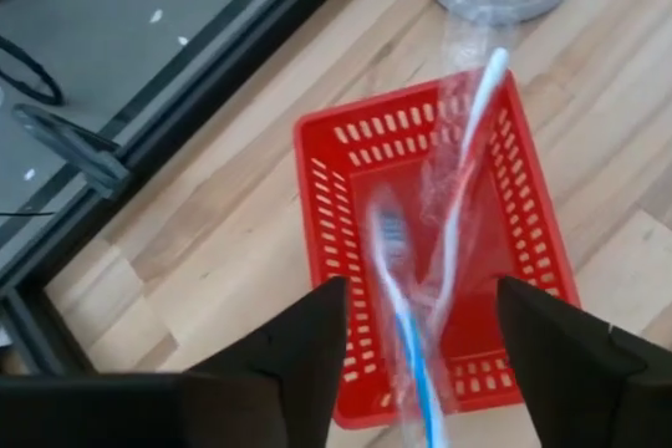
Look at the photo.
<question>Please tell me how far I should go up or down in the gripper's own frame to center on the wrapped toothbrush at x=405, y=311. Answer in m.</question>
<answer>Move the gripper 0.044 m down.</answer>
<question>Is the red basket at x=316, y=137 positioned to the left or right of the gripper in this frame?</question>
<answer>For the red basket at x=316, y=137, it's left.</answer>
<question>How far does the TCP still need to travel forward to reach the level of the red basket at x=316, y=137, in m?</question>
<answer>About 0.121 m along the axis.</answer>
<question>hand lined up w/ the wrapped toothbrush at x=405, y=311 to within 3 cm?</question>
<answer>nope</answer>
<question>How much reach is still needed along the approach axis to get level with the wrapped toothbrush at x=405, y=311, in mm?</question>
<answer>64 mm in the pointing direction.</answer>
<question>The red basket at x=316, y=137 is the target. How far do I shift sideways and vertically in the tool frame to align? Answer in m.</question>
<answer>Go 0.049 m left and 0.027 m up.</answer>
